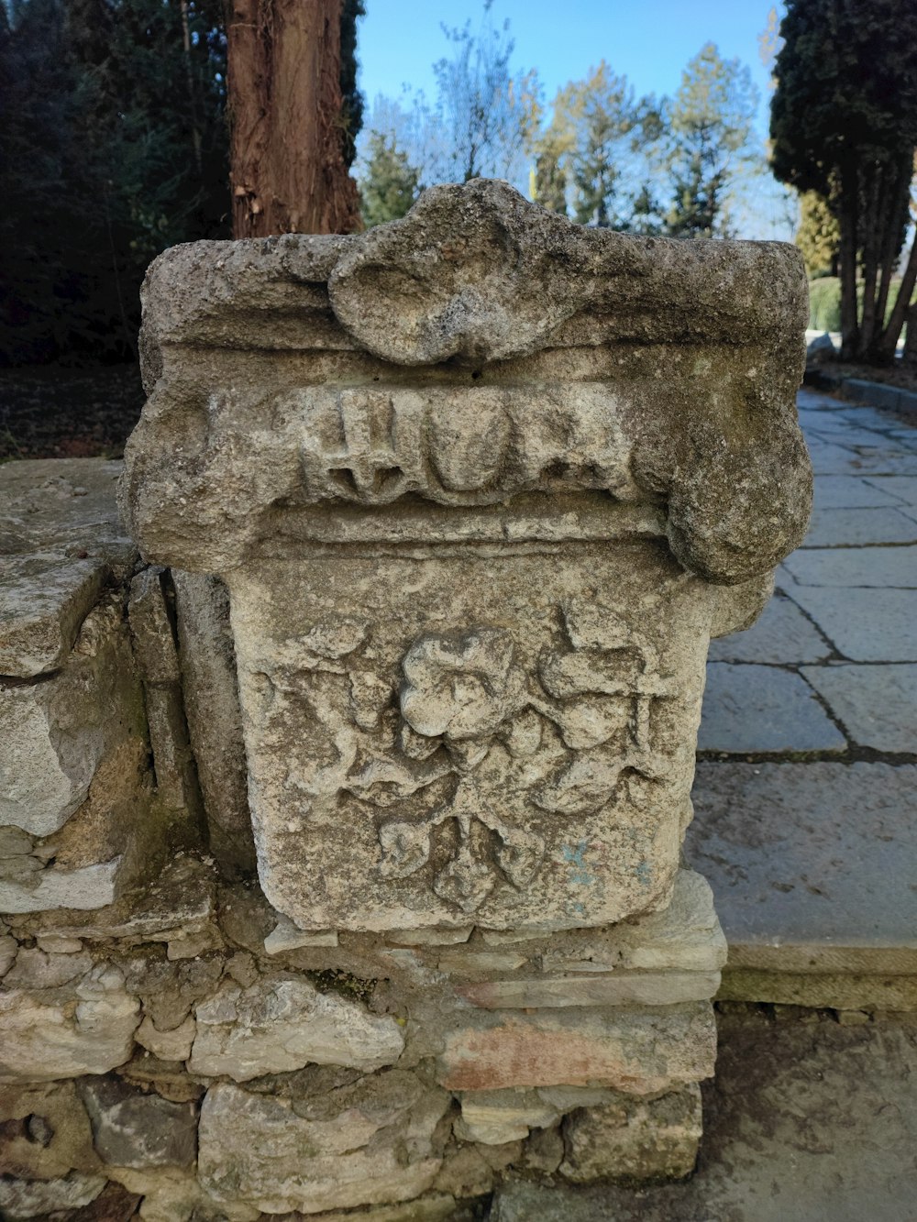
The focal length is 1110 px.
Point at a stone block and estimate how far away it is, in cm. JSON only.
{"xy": [483, 542], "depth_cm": 77.9}
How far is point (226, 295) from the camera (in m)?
0.71
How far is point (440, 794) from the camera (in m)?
0.86
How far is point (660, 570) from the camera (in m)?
0.80
